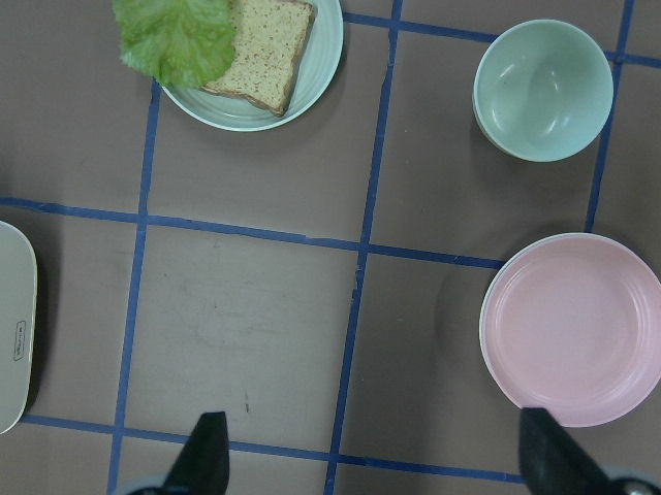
<question>Estimate the distance from the fingertips to the pink plate @ (570, 319). Tell me briefly.</question>
<answer>Something like 442 mm.</answer>
